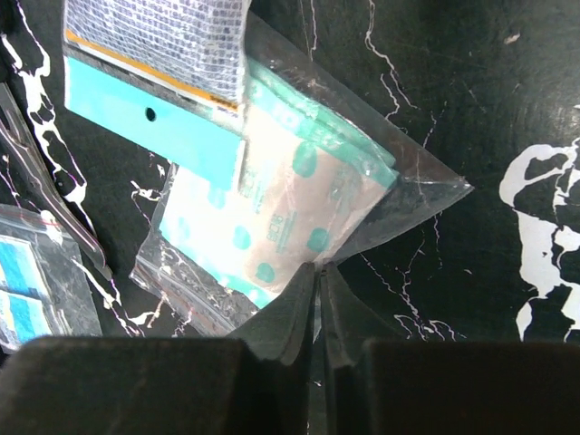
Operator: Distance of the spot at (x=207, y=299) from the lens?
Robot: 18.7 centimetres
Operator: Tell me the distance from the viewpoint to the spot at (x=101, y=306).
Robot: 22.9 centimetres
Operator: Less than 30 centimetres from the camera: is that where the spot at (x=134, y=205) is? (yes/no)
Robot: yes
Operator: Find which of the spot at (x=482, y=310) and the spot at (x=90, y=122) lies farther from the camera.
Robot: the spot at (x=90, y=122)
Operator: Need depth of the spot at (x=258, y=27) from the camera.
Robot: 11.5 centimetres
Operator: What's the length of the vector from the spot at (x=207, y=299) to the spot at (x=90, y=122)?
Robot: 9.0 centimetres
